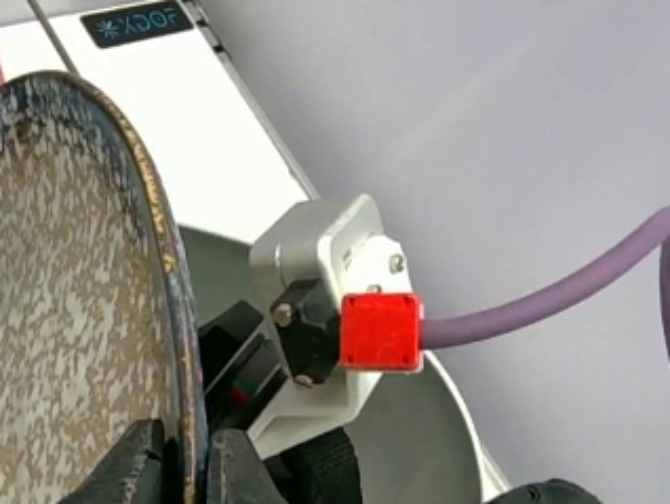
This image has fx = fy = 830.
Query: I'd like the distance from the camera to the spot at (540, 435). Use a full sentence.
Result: The z-distance from the camera to the spot at (540, 435) is 74.1 cm.
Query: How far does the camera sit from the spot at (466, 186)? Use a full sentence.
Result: In camera coordinates, the spot at (466, 186) has a depth of 70.9 cm.
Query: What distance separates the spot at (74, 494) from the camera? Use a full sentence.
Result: The range from the camera to the spot at (74, 494) is 9.9 cm.
